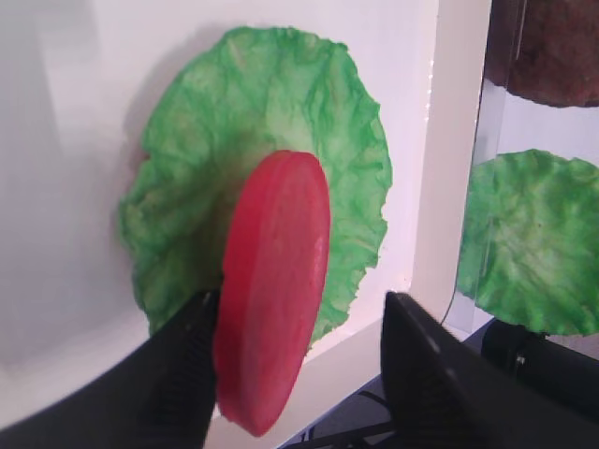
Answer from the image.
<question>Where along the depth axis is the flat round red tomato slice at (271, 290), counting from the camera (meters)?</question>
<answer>0.117 meters</answer>
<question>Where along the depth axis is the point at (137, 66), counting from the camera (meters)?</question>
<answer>0.137 meters</answer>
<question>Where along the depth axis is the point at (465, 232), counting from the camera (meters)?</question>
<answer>0.283 meters</answer>
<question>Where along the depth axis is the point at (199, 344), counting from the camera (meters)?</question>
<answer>0.096 meters</answer>
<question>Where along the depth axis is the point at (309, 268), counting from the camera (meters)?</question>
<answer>0.140 meters</answer>
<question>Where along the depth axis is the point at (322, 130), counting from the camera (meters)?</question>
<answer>0.169 meters</answer>
